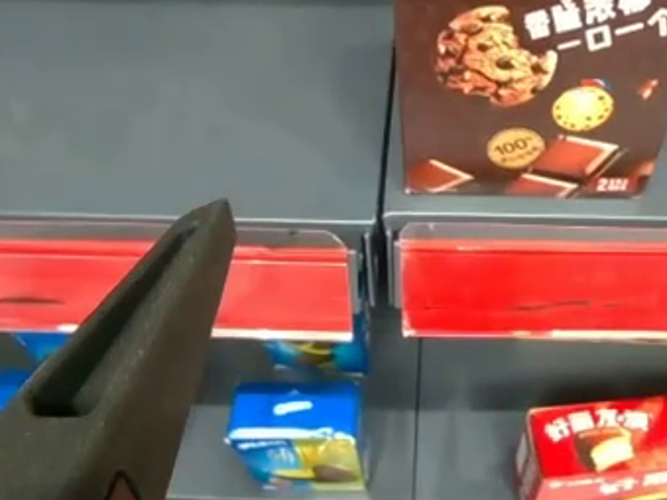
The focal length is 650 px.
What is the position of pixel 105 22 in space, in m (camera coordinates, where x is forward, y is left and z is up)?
(0.336, 0.109, 0.111)

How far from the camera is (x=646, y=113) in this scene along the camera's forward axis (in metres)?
0.195

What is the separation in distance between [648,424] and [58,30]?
1.487 ft

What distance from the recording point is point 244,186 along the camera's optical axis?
0.262m

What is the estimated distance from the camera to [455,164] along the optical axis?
0.749 ft

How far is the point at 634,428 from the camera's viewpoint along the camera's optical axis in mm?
455

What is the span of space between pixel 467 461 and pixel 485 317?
365 millimetres

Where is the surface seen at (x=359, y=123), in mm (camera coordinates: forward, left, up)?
(275, -12, 54)

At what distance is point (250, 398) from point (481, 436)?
215 millimetres

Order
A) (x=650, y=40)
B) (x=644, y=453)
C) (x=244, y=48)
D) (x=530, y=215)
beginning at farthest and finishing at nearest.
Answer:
(x=644, y=453) > (x=244, y=48) > (x=530, y=215) > (x=650, y=40)

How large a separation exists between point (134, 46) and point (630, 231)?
24.1cm

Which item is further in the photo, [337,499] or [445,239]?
[337,499]

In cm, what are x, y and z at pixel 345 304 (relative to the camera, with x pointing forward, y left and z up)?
(25.2, -0.5, -2.1)

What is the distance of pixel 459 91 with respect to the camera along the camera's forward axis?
0.661 feet

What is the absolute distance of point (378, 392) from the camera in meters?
0.616

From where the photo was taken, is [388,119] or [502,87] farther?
[388,119]

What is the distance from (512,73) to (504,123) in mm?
21

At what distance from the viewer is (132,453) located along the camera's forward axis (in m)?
0.088

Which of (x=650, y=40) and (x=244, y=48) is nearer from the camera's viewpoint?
(x=650, y=40)

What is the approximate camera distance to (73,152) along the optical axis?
0.284m

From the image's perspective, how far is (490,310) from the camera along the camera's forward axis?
0.794 ft

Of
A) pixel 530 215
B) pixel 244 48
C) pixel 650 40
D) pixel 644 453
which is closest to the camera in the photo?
pixel 650 40

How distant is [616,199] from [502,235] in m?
0.046
